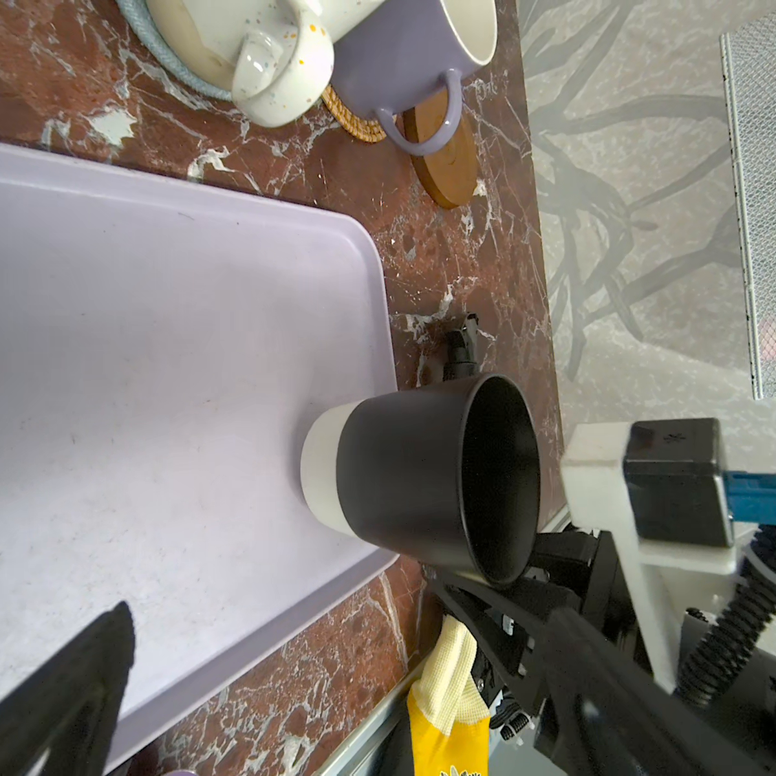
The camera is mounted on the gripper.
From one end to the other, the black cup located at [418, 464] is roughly 12 cm.
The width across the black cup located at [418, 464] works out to 8 cm.
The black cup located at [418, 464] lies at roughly 18 cm from the camera.
